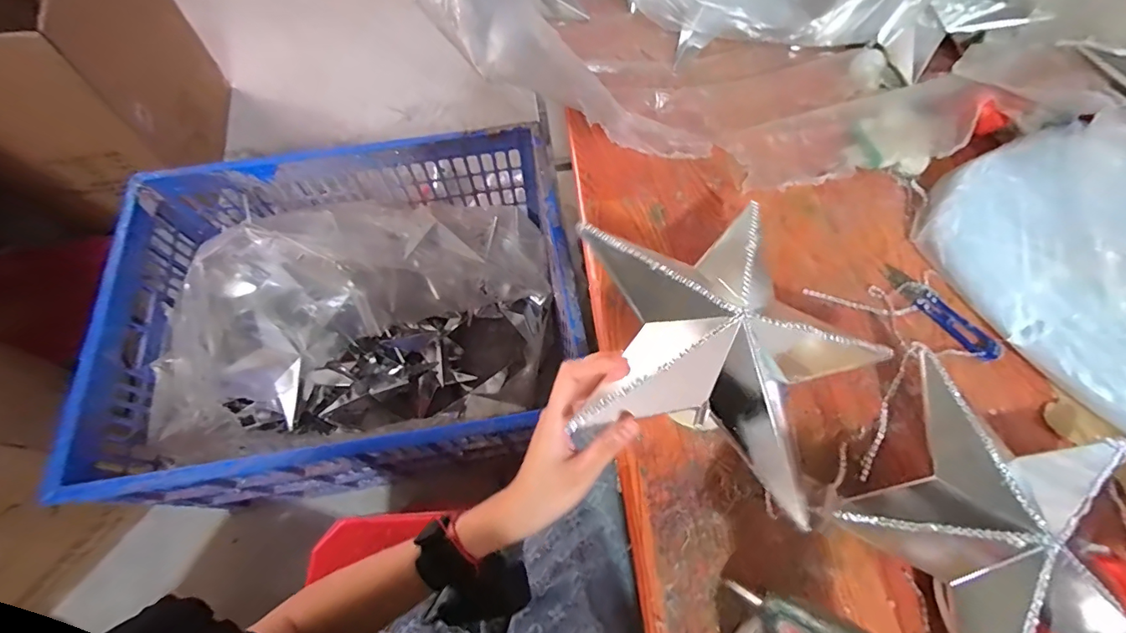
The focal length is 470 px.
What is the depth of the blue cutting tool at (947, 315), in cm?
46.1
